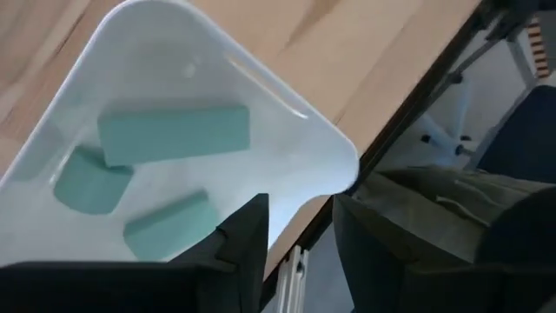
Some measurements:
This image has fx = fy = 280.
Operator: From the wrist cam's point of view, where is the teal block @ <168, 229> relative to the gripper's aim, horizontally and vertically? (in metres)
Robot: left: 0.091 meters, down: 0.063 meters
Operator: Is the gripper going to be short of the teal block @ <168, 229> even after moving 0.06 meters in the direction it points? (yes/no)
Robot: yes
